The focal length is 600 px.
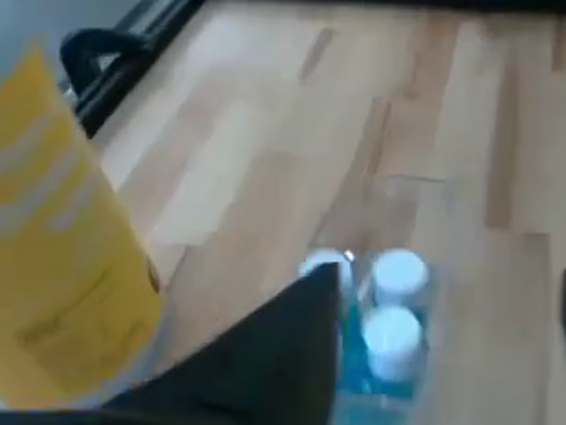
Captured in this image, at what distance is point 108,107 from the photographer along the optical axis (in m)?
0.524

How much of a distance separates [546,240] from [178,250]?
0.239 metres

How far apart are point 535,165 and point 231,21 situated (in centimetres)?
34.7

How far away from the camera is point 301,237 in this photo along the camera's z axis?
397mm

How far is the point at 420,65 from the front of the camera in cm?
50.8

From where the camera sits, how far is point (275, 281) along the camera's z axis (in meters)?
0.376

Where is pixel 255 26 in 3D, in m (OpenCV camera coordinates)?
(-0.025, -0.183, 0.592)

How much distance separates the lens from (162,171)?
0.465 meters

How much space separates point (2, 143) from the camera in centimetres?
23.1

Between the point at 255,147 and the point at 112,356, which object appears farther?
the point at 255,147

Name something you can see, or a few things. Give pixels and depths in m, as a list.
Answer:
- station (380, 336): 0.229 m

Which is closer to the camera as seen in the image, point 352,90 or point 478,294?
point 478,294

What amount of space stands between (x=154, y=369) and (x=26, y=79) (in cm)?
18.0

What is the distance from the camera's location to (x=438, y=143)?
0.435m

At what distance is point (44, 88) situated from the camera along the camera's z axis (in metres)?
0.248

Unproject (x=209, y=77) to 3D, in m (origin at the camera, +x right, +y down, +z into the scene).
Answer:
(-0.062, -0.120, 0.542)

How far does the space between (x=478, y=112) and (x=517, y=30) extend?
133mm

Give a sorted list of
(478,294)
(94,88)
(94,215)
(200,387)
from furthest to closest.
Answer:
1. (94,88)
2. (478,294)
3. (94,215)
4. (200,387)
